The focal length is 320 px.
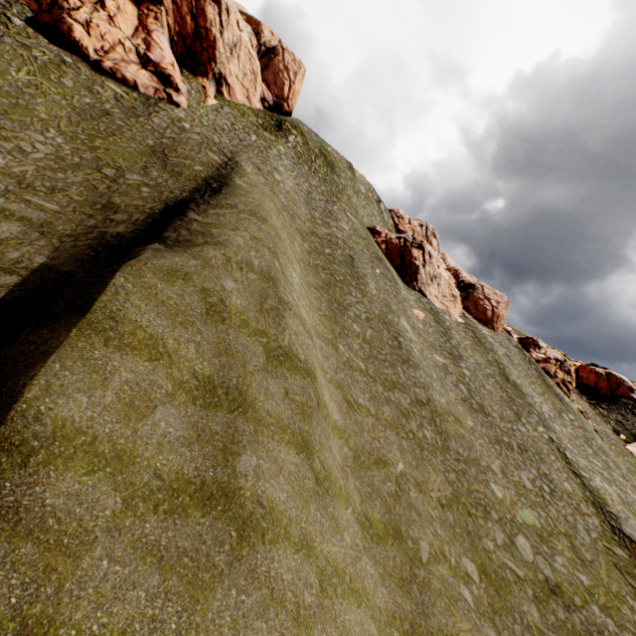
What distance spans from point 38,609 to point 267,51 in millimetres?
60952

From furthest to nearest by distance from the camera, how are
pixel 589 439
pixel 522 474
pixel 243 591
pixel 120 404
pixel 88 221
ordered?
1. pixel 589 439
2. pixel 522 474
3. pixel 88 221
4. pixel 120 404
5. pixel 243 591

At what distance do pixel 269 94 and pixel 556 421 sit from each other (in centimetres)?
5767

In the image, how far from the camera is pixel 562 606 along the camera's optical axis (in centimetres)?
1775

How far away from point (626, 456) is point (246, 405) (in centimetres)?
5290

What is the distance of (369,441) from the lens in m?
18.0

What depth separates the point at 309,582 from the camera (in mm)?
9367

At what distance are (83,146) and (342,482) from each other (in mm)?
28007

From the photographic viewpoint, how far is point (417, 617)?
1288 cm

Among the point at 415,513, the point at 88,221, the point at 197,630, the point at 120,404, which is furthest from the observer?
the point at 88,221

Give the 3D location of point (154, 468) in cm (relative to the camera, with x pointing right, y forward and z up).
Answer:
(-444, 864, -409)

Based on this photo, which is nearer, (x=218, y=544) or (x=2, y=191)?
(x=218, y=544)

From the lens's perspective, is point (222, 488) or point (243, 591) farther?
point (222, 488)

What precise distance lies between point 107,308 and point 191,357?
303cm

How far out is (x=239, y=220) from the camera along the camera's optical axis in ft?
65.0

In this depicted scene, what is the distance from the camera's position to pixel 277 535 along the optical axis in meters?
9.30

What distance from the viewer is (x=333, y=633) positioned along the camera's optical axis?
357 inches

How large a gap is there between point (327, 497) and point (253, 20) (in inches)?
2325

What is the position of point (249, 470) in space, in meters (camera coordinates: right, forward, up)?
(-2.13, 9.95, -4.77)

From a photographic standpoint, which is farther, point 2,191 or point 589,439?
point 589,439

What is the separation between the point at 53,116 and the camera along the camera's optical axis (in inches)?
911

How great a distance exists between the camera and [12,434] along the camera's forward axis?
7266mm

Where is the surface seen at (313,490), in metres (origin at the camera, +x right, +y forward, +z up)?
(-0.17, 11.85, -6.43)
